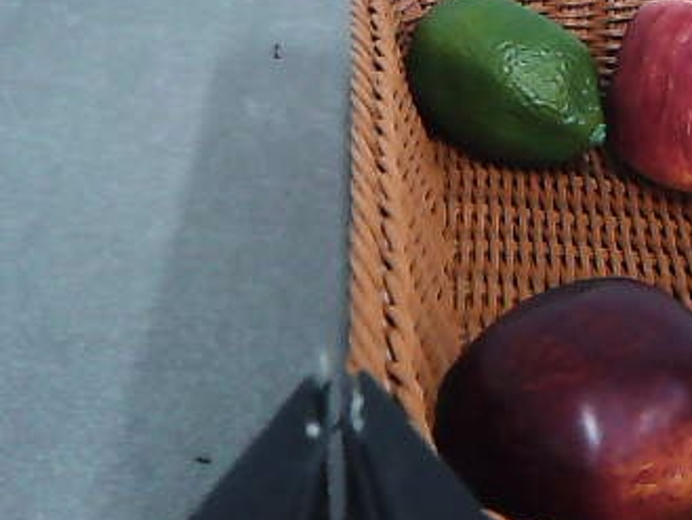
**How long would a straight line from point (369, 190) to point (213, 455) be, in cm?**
8.4 cm.

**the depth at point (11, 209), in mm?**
346 mm.

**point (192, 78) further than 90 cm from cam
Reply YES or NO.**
NO.

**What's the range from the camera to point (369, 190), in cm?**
25.9 cm.

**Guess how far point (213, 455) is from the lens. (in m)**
0.267 m.

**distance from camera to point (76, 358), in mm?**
291 mm.

